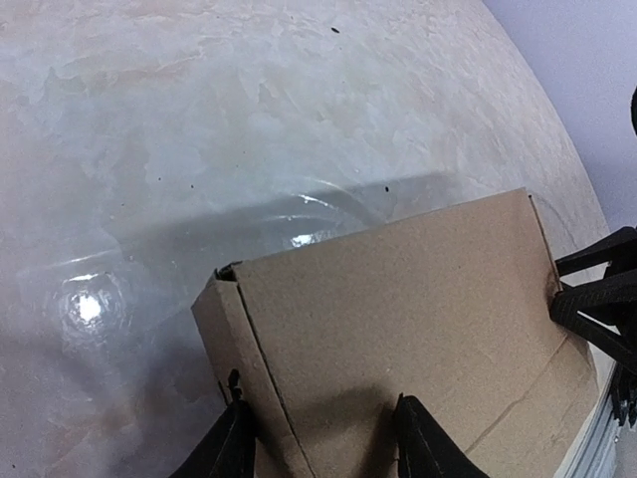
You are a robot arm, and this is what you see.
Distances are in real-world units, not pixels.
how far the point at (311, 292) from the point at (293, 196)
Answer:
Roughly 7.7 centimeters.
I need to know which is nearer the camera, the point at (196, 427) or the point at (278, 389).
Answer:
The point at (278, 389) sits closer.
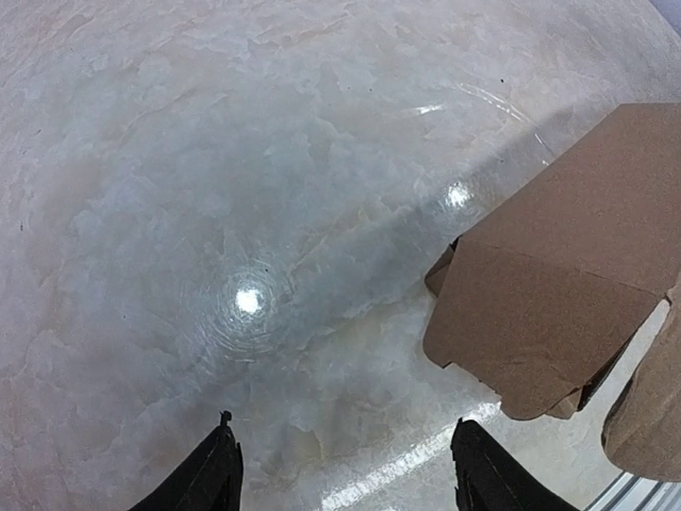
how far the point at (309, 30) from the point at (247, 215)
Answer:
Roughly 14.9 centimeters.
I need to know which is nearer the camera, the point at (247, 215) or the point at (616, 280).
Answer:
The point at (616, 280) sits closer.
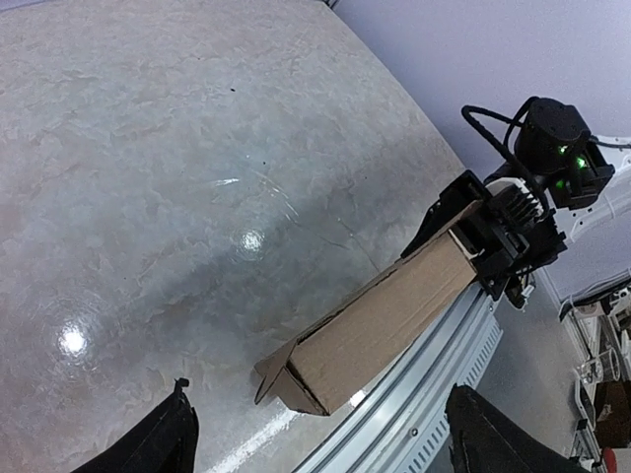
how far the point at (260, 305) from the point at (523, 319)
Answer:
Roughly 53.3 centimeters.
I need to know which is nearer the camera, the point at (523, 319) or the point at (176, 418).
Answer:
The point at (176, 418) sits closer.
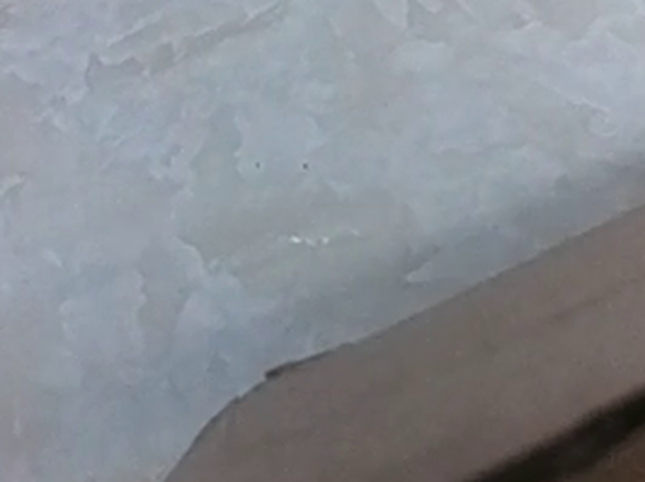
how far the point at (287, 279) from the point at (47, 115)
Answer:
Roughly 10.9 centimeters.
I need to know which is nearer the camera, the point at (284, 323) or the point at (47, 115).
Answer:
The point at (284, 323) sits closer.
